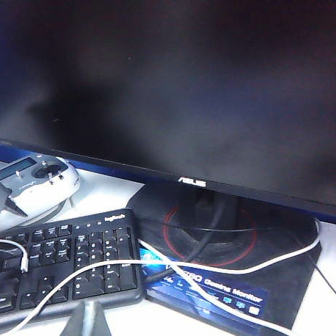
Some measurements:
Which way is the black keyboard seen at [14, 272] from the gripper, left or right? Tell me briefly. For alignment with the black keyboard seen at [14, 272], the direction of travel is left.
Is the gripper going to be short of the black keyboard seen at [14, 272] even after moving 0.4 meters in the direction it points? Return a boolean. false
